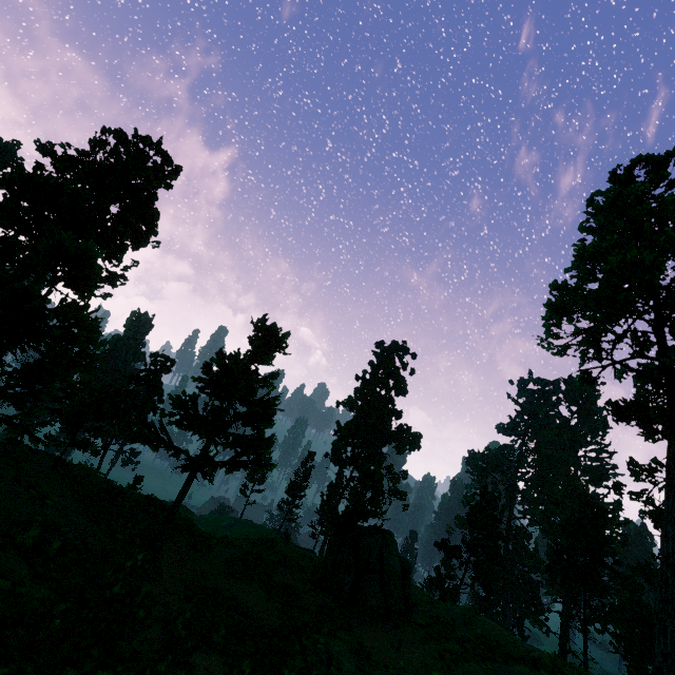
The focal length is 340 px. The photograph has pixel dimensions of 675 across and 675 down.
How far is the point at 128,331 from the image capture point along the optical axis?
79.8 m

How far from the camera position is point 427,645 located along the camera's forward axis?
14.9 metres

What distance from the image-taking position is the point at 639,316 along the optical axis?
1877 centimetres

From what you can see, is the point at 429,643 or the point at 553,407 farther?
the point at 553,407

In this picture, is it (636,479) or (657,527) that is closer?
(636,479)

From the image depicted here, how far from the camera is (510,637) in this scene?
15.8 metres

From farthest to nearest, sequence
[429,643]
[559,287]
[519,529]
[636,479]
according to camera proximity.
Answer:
1. [519,529]
2. [636,479]
3. [559,287]
4. [429,643]

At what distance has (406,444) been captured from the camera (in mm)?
57312

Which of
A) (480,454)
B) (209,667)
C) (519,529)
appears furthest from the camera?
(519,529)

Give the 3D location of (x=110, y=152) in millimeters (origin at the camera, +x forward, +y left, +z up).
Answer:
(26234, 17667, 14388)

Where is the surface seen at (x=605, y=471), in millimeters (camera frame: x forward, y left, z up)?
(73125, -58157, -29136)

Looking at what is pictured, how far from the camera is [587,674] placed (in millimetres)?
14633

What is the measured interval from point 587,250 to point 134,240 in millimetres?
29880

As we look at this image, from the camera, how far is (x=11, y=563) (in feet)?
26.5

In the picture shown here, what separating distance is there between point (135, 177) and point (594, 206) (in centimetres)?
3310

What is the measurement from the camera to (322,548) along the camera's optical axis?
5062 centimetres

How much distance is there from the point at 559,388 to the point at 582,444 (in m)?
12.5

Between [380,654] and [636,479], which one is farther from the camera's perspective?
[636,479]

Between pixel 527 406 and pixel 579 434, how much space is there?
433 inches

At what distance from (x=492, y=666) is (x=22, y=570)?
16604mm

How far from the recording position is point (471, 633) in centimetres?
1619

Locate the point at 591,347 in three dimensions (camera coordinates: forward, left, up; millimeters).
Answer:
(21016, -15795, -624)

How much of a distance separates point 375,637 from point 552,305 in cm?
1888
